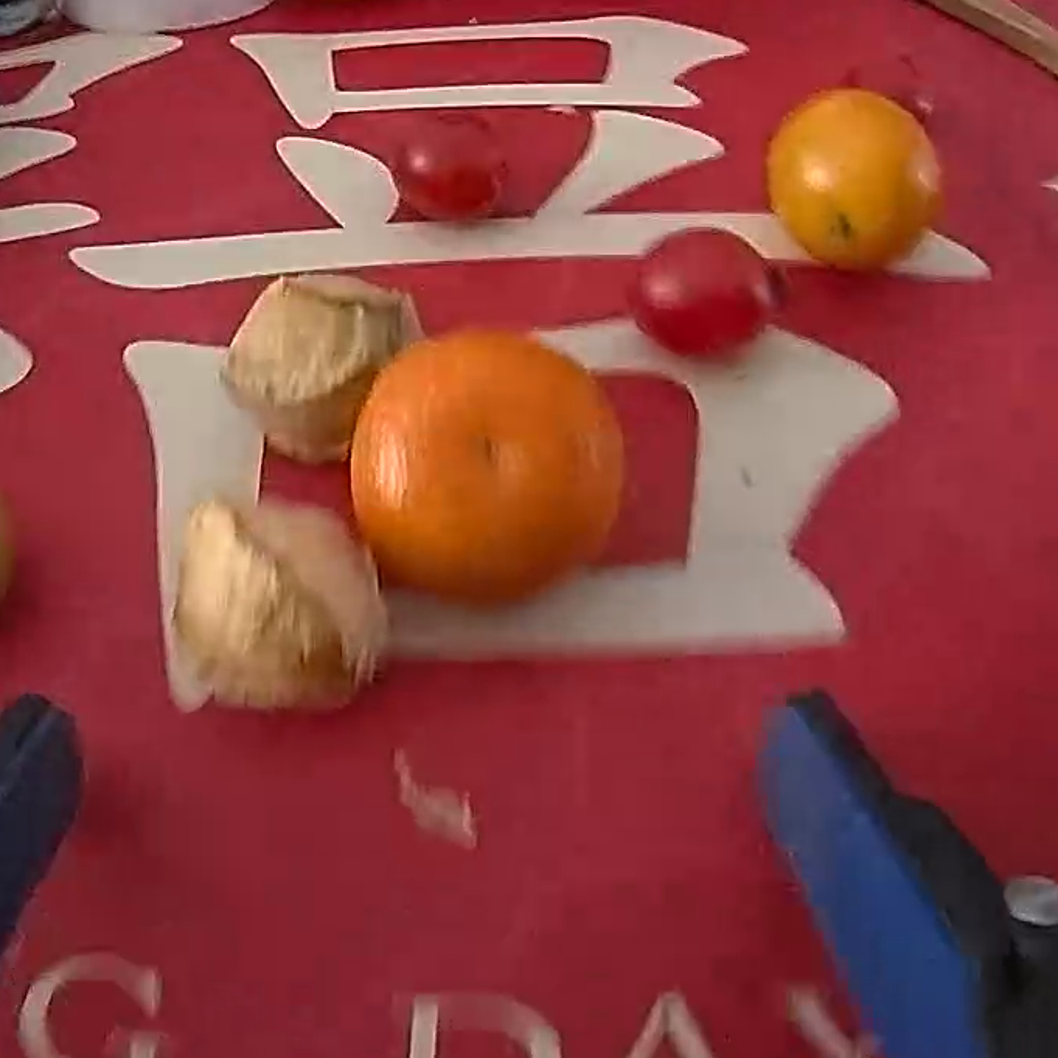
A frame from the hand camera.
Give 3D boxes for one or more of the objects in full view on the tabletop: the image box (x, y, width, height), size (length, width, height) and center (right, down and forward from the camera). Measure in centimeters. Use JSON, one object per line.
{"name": "beige dried fruit", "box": [172, 499, 215, 209], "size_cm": [2.4, 2.1, 2.5], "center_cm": [-2.9, 1.3, 11.4]}
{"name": "red cherry tomato", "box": [629, 228, 154, 129], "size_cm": [2.2, 1.5, 1.9], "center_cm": [2.9, -3.5, 15.2]}

